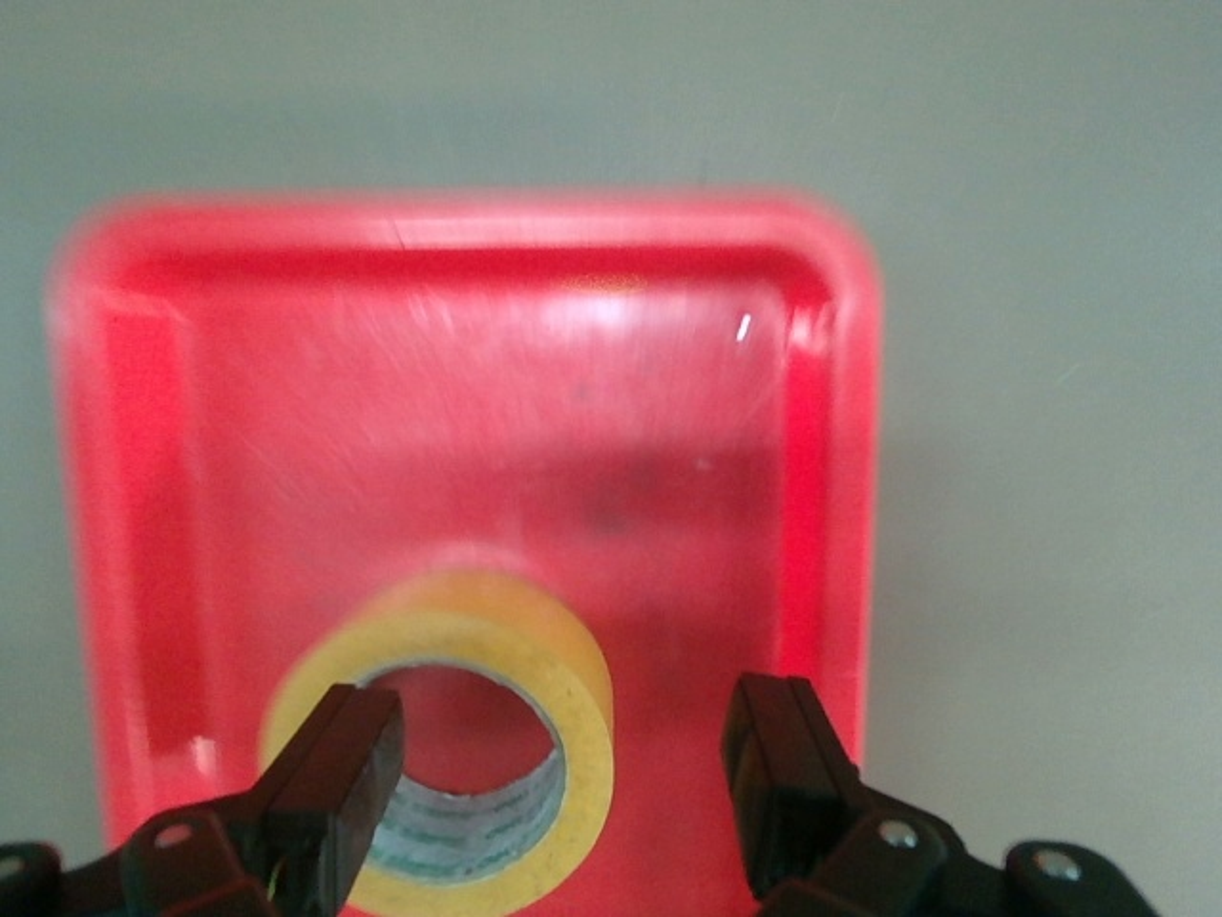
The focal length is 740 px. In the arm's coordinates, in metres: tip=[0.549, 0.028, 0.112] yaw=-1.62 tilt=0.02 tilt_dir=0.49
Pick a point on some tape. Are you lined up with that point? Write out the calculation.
Tape: pixel (457, 734)
Where the gripper would land: (572, 695)
Error right in the image ≈ -0.051 m
Error up in the image ≈ -0.055 m
Image right, in the arm's axes = (cos(yaw), sin(yaw)) = (cos(-1.62), sin(-1.62)) = (-0.049, -0.999)
Image up, in the arm's axes = (-sin(yaw), cos(yaw)) = (0.999, -0.049)
Move = error right * image right + error up * image up = -0.051 * (-0.049, -0.999) + (-0.055) * (0.999, -0.049) = (-0.052, 0.054) m
Target = tip + move = (0.549, 0.028) + (-0.052, 0.054) = (0.497, 0.082) m
Length of the move = sqrt((-0.052)^2 + 0.054^2) = 0.075 m
Lined up (within 0.02 m)? 0.075 >= 0.02, so no
